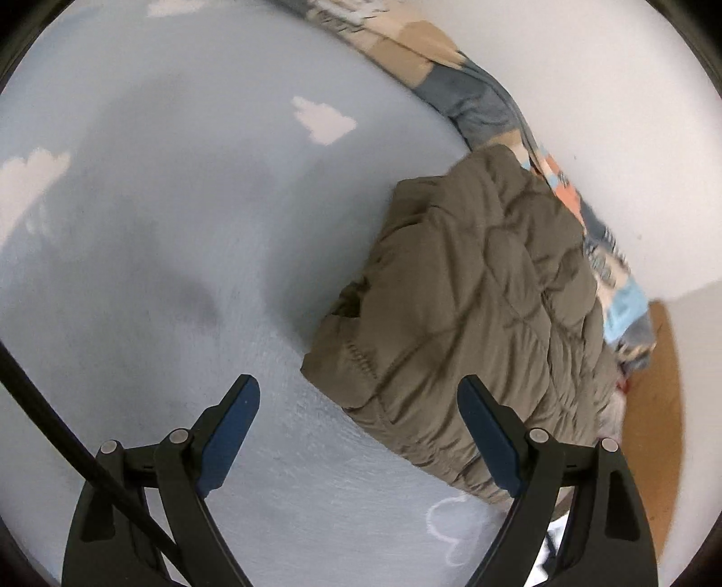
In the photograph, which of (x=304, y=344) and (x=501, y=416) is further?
(x=304, y=344)

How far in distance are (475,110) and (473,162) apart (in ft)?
1.07

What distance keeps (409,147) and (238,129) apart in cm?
22.8

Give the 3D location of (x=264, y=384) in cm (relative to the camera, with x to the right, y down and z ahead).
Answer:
(-5.7, 5.0, 15.6)

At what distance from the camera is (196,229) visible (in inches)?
6.04

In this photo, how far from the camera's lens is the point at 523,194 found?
0.639ft

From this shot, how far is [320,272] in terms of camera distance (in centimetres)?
19.8

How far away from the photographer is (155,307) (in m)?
0.13

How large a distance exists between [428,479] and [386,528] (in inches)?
2.31

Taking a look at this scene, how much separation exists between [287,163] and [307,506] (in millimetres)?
258

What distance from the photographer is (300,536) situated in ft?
0.44

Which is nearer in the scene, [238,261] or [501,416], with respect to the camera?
[501,416]

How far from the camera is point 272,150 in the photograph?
20.1cm

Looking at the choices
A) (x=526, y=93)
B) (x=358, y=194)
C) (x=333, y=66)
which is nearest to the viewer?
(x=358, y=194)

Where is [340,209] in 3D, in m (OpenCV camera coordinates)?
(-0.015, -0.078, 0.226)

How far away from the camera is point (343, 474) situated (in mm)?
165

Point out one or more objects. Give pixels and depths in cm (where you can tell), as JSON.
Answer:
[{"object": "jacket", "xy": [469, 325]}, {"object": "bed sheet", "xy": [180, 225], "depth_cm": 14.7}, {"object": "patterned quilt", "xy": [460, 86], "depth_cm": 35.3}, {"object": "wall", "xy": [586, 90]}]

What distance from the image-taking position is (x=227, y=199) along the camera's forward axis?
6.70 inches
